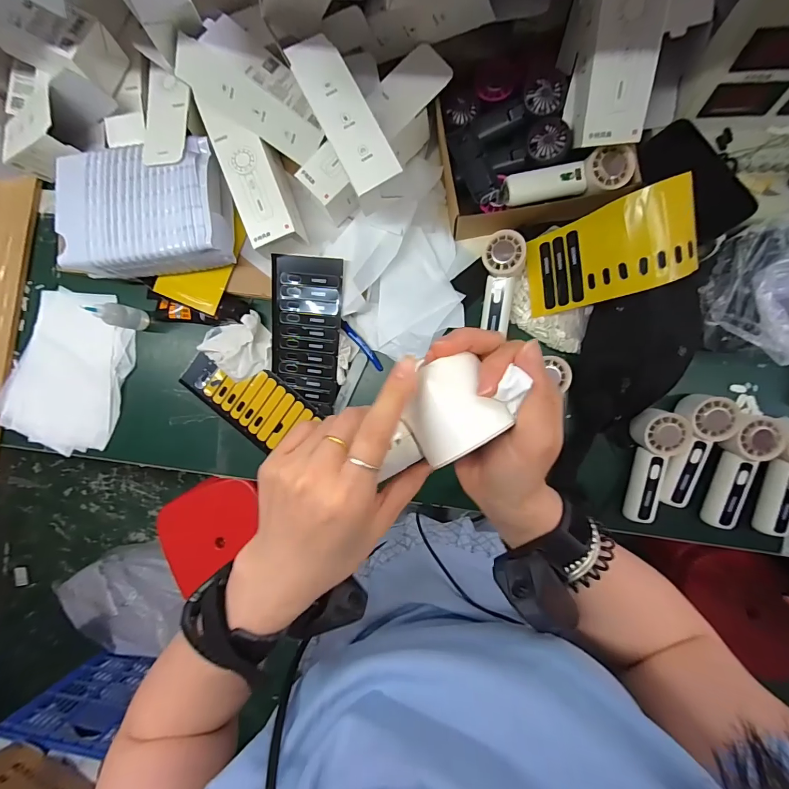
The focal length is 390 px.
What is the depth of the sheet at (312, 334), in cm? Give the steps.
Edges: (327, 258), (321, 413)
Actual size ≈ 24.1 cm
Size in the image = √((327 − 321)² + (413 − 258)²) = 155 px
Distance from the camera = focal length × actual size / size in the image = 390 × 24.1 / 155 = 60.6 cm
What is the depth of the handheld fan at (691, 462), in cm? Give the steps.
Edges: (701, 394), (683, 508)
Actual size ≈ 15.9 cm
Size in the image = √((701 − 683)² + (508 − 394)²) = 115 px
Distance from the camera = focal length × actual size / size in the image = 390 × 15.9 / 115 = 53.9 cm
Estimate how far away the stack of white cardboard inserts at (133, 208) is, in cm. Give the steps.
Edges: (54, 211), (233, 211)
Actual size ≈ 26.6 cm
Size in the image = 233 − 54 = 179 px
Distance from the camera = focal length × actual size / size in the image = 390 × 26.6 / 179 = 58.0 cm
